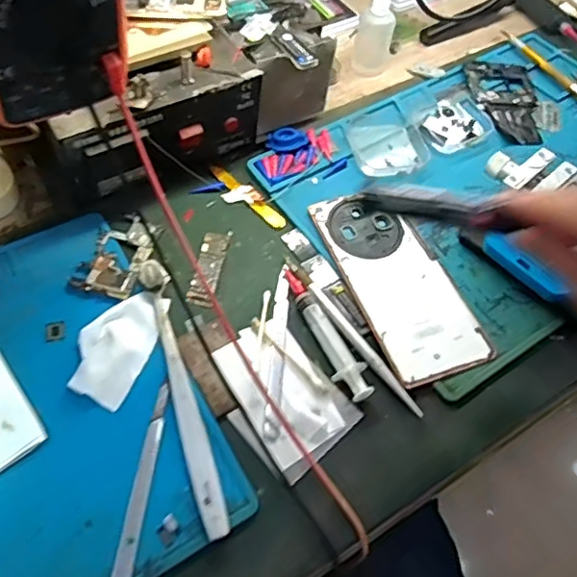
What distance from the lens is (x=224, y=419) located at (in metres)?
0.393

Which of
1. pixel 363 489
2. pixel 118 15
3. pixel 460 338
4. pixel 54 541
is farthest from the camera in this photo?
pixel 460 338

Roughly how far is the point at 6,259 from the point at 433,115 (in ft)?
1.280

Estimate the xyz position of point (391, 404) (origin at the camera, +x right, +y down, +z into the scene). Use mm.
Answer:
(65, 72, 410)

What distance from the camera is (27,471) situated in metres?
0.360

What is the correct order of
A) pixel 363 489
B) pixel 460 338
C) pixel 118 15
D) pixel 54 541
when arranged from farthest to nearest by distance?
pixel 460 338 → pixel 363 489 → pixel 54 541 → pixel 118 15

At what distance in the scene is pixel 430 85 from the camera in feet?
1.901

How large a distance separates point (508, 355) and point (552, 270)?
0.453 ft

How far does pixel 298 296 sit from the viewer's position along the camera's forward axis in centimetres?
43.9

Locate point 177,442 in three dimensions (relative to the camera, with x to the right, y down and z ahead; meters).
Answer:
(-0.069, 0.091, 0.379)

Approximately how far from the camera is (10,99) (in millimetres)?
308

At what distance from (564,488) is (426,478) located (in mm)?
857

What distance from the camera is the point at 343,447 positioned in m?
0.396

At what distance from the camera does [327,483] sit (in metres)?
0.374

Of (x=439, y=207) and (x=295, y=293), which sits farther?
(x=295, y=293)

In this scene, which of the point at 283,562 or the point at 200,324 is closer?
the point at 283,562

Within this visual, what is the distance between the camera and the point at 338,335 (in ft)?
1.395

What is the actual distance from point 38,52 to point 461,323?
32.9 centimetres

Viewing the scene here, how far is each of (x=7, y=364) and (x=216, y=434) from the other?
0.472ft

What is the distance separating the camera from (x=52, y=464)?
36.5 cm

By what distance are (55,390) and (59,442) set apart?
3.3 cm

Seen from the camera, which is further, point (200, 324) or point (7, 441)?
point (200, 324)

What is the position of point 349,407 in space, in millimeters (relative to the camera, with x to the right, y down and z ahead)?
(38, 73, 405)
